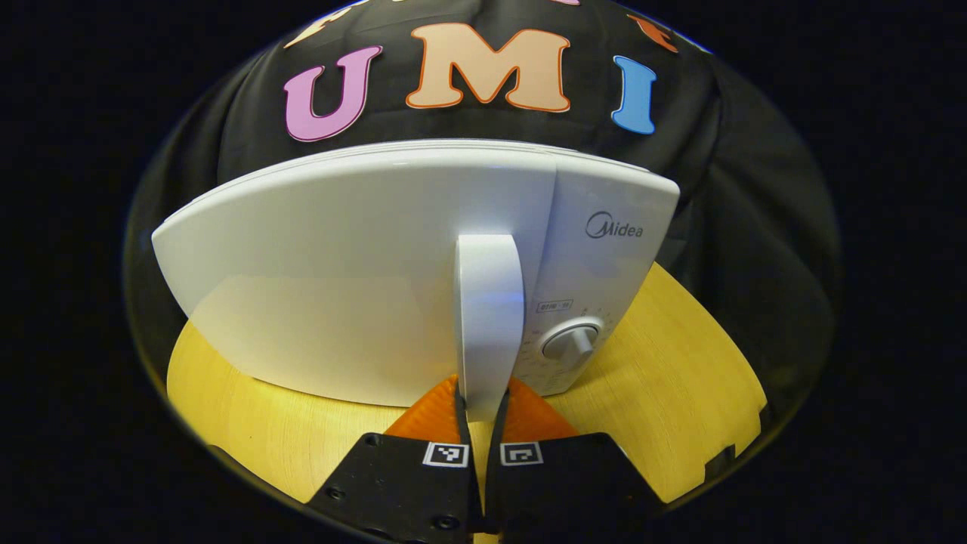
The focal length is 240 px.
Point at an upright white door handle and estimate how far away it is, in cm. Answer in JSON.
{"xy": [489, 317], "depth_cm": 7.6}
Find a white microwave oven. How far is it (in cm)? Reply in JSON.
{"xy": [355, 279], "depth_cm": 9.4}
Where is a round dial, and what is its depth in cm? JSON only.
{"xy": [572, 342], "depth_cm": 12.9}
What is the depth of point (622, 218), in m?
0.088
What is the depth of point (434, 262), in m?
0.093
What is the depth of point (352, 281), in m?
0.095
